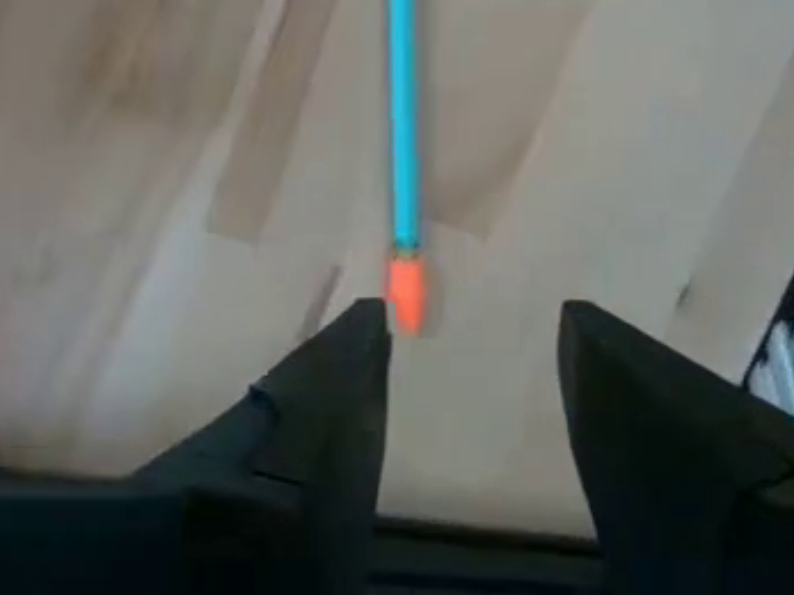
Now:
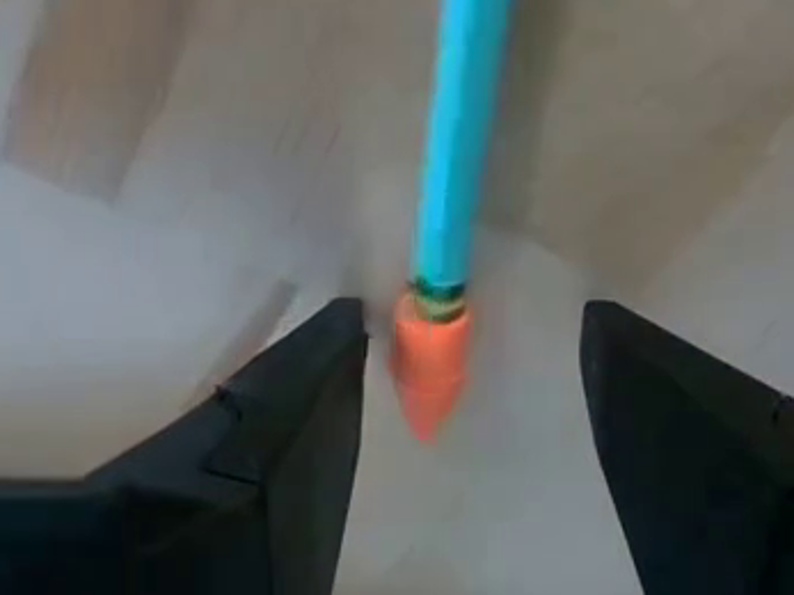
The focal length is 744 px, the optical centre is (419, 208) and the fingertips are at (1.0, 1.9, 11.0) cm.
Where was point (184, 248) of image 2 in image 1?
[287, 259]
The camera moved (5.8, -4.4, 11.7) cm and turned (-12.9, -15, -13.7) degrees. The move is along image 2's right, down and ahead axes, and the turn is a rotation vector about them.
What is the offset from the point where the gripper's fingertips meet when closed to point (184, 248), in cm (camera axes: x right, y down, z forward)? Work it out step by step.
Match in image 1: (287, 259)
Lens distortion: small
Corrected for the turn = (287, 259) rotated by (12.9, 15, 13.7) degrees = (494, 82)
Parallax in x = 494 - 184 = 310 px
Pixels from centre = 494 - 419 = 75 px
Depth = (focal length · move right - pixels from centre · move ahead) / parallax = (744 · 5.8 - 75 · 11.7) / 310 = (4315.2 - 877.5) / 310 = 3437.7 / 310 = 11.1 cm
Right of the camera = (x - centre x) · depth / focal length = (184 - 419) · 11.1 / 744 = -3.5 cm
Down from the camera = (y - centre y) · depth / focal length = (248 - 208) · 11.1 / 744 = 0.6 cm
From the fingertips = (right, down, depth) - fingertips = (-3.5, 0.6, 11.1) - (1.0, 1.9, 11.0) = (-4.5, -1.3, 0.1) cm
If I closed now, would that point be between the fingertips? maybe
